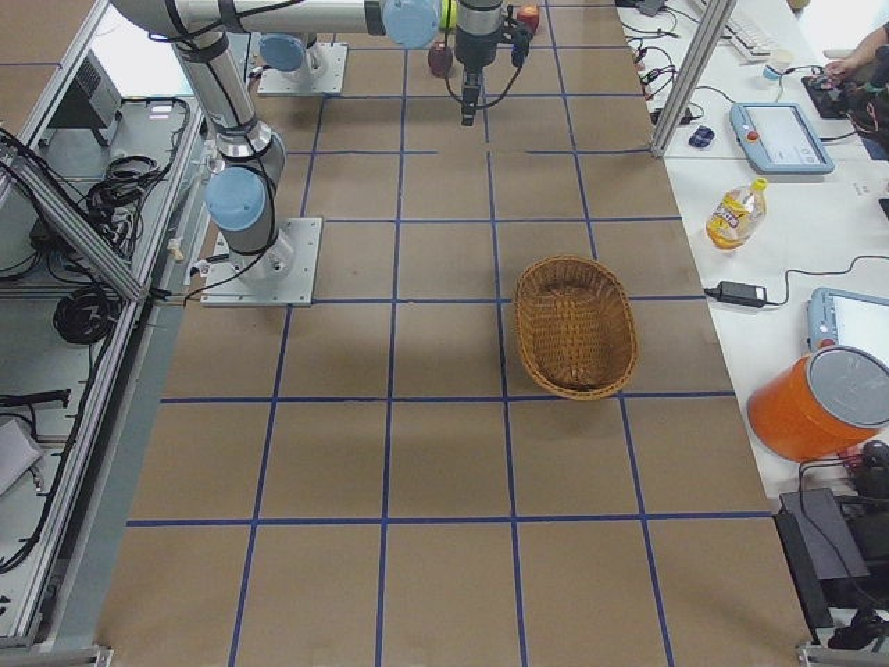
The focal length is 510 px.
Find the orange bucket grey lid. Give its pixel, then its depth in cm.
(825, 402), 91.7 cm
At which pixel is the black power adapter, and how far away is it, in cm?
(750, 295), 125.2 cm
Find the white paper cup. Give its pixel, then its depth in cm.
(778, 61), 162.7 cm
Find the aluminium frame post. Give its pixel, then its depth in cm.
(713, 28), 109.7 cm
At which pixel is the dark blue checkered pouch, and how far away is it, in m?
(702, 136), 1.521 m
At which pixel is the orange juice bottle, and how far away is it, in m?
(738, 211), 1.264 m
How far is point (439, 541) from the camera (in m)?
0.929
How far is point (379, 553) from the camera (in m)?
0.917
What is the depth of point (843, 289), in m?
1.270
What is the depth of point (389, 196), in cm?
134.3
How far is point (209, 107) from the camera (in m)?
0.981
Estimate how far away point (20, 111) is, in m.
1.461
